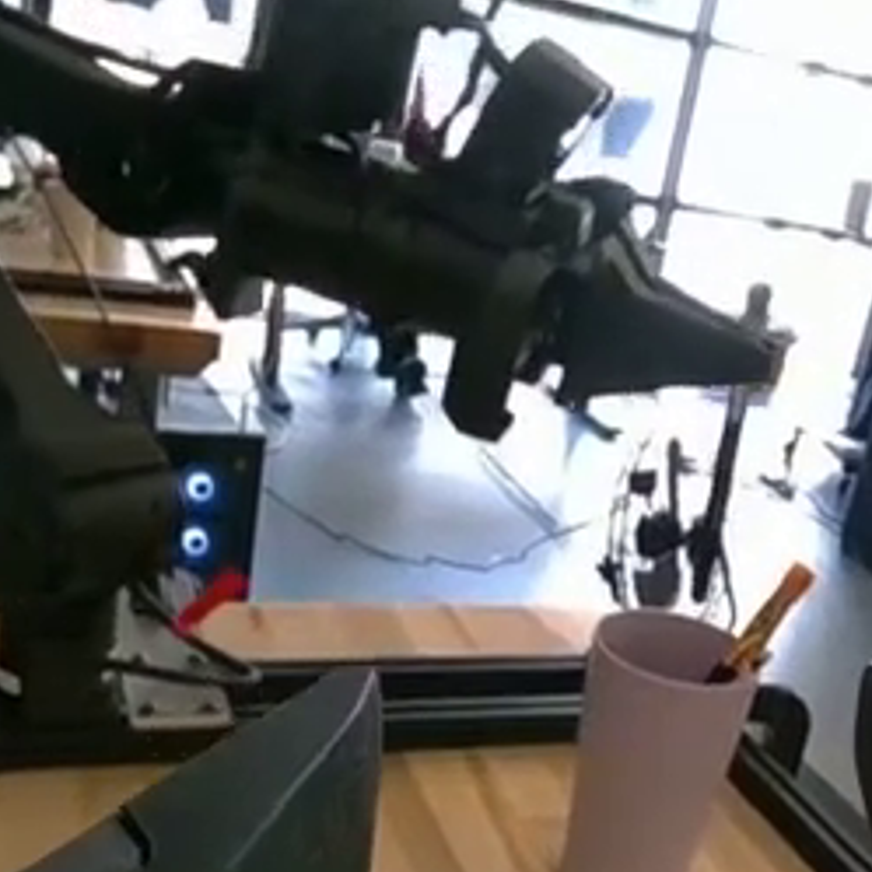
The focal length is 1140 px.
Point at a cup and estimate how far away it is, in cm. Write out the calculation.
Position in the image: (646, 768)
Opposite edges: (576, 758), (721, 787)
Apparent size = sqrt((721 - 576)**2 + (787 - 758)**2) = 148 px
Actual size ~ 6.5 cm
Distance from the camera = focal length * actual size / apparent size = 1140 * 6.5 / 148 = 50.1 cm
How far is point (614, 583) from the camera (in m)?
2.515
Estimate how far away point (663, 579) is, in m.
2.593
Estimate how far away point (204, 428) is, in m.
2.222
